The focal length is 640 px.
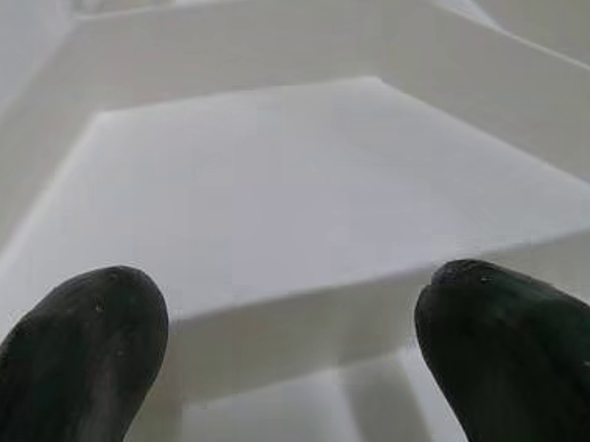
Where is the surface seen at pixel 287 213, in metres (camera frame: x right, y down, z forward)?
(-0.002, -0.002, 0.171)

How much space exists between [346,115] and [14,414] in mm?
162

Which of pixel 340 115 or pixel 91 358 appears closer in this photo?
pixel 91 358

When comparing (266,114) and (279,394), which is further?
(266,114)

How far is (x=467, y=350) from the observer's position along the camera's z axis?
0.281ft

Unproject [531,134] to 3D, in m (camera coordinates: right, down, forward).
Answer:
(0.072, -0.026, 0.202)

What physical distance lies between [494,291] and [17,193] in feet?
0.420

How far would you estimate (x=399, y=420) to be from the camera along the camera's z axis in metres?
0.131

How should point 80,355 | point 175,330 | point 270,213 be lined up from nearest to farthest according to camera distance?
point 80,355 < point 175,330 < point 270,213

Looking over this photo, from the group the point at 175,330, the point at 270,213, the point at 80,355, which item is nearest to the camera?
the point at 80,355

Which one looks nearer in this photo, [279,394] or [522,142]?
[279,394]

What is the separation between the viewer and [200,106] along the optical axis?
20.0cm

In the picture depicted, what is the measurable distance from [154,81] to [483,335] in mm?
146

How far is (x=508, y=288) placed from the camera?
0.085 metres

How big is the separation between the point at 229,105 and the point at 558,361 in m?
0.152

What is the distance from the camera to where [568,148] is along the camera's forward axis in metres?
0.198

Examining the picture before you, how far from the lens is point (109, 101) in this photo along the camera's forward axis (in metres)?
0.194

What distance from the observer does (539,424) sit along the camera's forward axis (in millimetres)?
70

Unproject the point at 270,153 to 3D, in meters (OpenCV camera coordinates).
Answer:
(-0.008, -0.020, 0.188)

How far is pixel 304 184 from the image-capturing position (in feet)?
0.592

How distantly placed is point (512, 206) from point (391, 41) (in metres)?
0.071

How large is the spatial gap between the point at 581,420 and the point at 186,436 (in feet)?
0.263

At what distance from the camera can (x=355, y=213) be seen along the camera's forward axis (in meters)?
0.173
